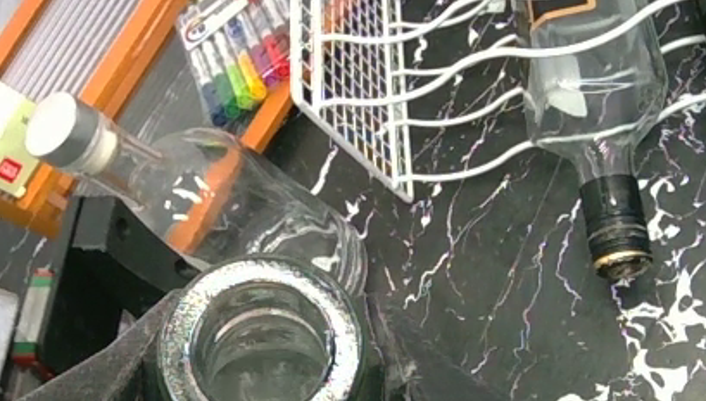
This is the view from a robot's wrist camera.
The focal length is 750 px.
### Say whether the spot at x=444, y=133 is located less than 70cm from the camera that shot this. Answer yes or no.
yes

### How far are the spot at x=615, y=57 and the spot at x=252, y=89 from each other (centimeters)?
27.8cm

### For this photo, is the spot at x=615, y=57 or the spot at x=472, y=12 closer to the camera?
the spot at x=615, y=57

